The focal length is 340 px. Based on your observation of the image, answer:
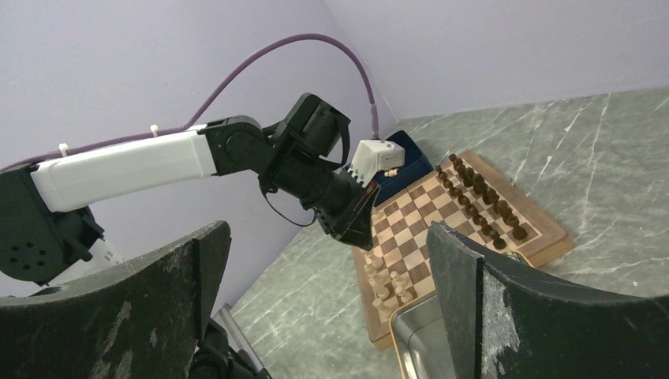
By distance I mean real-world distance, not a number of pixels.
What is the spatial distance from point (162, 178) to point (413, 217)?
40.2 cm

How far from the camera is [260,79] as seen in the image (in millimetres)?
829

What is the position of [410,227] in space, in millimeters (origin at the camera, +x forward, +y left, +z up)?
(593, -121, -67)

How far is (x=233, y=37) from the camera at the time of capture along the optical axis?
0.788 metres

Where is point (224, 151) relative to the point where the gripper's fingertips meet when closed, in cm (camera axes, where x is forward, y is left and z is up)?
(24.4, 12.8, 6.1)

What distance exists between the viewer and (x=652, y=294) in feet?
1.103

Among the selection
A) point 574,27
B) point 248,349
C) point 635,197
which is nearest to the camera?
point 635,197

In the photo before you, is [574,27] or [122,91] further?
[122,91]

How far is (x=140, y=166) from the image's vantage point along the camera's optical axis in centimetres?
37.8

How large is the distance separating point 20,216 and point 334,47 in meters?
0.775

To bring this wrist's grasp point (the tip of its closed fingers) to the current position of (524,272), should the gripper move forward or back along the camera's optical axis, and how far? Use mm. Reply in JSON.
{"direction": "back", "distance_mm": 62}

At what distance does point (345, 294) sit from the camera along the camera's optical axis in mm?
604

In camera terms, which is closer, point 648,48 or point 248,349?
point 648,48

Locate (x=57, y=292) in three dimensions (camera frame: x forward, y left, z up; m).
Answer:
(0.073, 0.061, -0.023)

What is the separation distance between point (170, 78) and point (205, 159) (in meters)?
0.444

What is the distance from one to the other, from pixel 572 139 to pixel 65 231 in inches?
28.28

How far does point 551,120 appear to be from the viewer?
61.9 centimetres

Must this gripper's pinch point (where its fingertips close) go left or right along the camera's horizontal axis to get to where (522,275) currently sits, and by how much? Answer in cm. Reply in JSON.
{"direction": "right", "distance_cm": 5.0}

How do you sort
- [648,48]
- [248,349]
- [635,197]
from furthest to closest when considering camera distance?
[248,349] → [648,48] → [635,197]

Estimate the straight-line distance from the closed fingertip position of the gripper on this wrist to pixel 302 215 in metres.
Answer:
0.766

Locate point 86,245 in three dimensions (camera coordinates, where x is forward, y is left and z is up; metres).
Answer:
(0.397, 0.298, -0.067)

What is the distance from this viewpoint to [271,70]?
0.841 m

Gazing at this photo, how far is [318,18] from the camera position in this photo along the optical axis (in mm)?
896

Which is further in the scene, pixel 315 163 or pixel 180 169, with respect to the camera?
pixel 315 163

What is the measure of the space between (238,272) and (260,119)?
37.5cm

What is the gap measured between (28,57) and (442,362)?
0.838 m

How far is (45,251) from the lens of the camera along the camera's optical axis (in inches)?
14.62
